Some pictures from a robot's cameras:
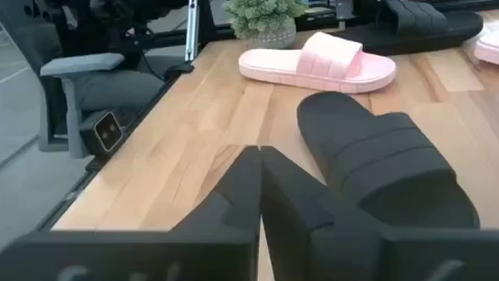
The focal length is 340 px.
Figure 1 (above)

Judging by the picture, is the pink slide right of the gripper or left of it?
Right.

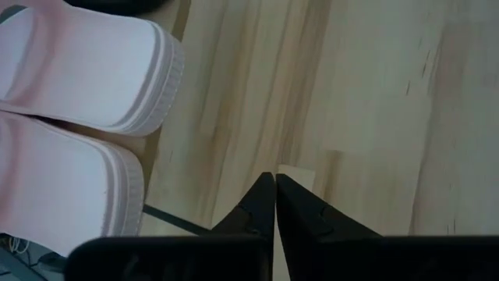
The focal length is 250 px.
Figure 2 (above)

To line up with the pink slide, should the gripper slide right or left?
Left.

